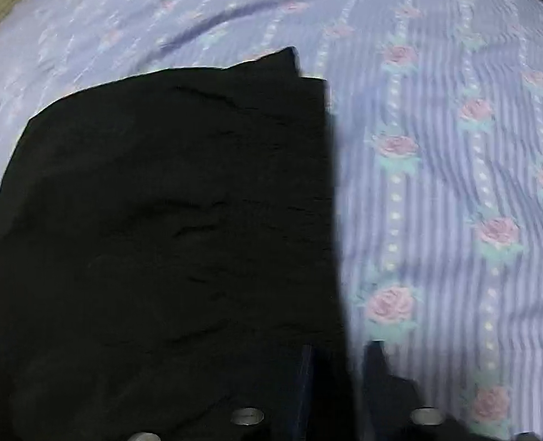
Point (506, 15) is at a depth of 22 centimetres.
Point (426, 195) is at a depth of 16 centimetres.
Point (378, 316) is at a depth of 14 centimetres.
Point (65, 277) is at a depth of 17 centimetres.
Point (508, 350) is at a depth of 12 centimetres.
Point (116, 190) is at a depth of 18 centimetres.
